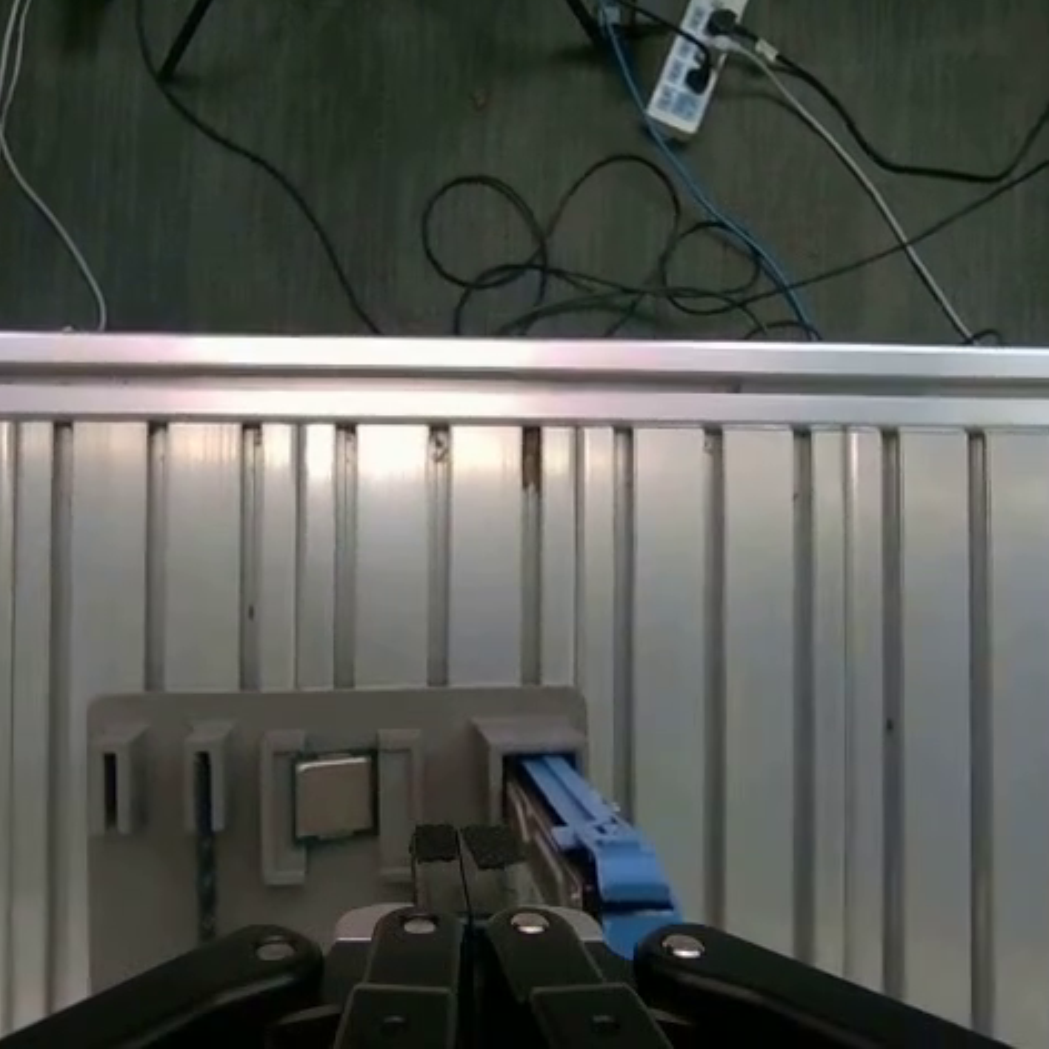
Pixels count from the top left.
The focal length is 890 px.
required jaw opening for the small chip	3.2 cm
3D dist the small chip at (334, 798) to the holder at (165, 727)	7.5 cm
